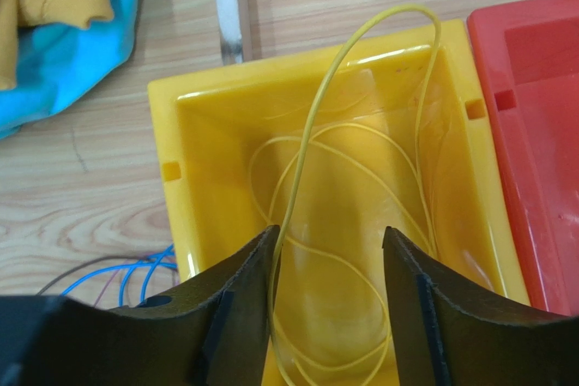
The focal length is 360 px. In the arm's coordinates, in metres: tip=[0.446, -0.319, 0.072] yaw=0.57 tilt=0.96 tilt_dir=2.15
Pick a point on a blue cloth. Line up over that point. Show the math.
Blue cloth: at (70, 55)
Going straight down, the gripper lands at: (334, 233)
Offset right in the picture ≈ -0.140 m
Offset up in the picture ≈ 0.092 m
Picture right, in the arm's axes = (cos(yaw), sin(yaw)) = (cos(0.57), sin(0.57)) = (0.842, 0.540)
Picture up, in the arm's axes = (-sin(yaw), cos(yaw)) = (-0.540, 0.842)
Move = offset right × picture right + offset up × picture up = -0.140 × (0.842, 0.540) + 0.092 × (-0.540, 0.842) = (-0.168, 0.002) m
New position = tip + move = (0.446, -0.319) + (-0.168, 0.002) = (0.278, -0.317) m
Distance to move = √((-0.168)² + 0.002²) = 0.168 m
Lined up before the move (within 0.02 m)? 0.168 ≥ 0.02, so no
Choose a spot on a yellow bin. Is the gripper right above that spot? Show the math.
Yellow bin: at (230, 109)
Going straight down, the gripper lands at: (334, 233)
Offset right in the picture ≈ -0.041 m
Offset up in the picture ≈ 0.051 m
Picture right, in the arm's axes = (cos(yaw), sin(yaw)) = (cos(0.57), sin(0.57)) = (0.842, 0.540)
Picture up, in the arm's axes = (-sin(yaw), cos(yaw)) = (-0.540, 0.842)
Move = offset right × picture right + offset up × picture up = -0.041 × (0.842, 0.540) + 0.051 × (-0.540, 0.842) = (-0.062, 0.021) m
New position = tip + move = (0.446, -0.319) + (-0.062, 0.021) = (0.384, -0.298) m
Distance to move = √((-0.062)² + 0.021²) = 0.065 m
Lined up (within 0.02 m)? 0.065 ≥ 0.02, so no
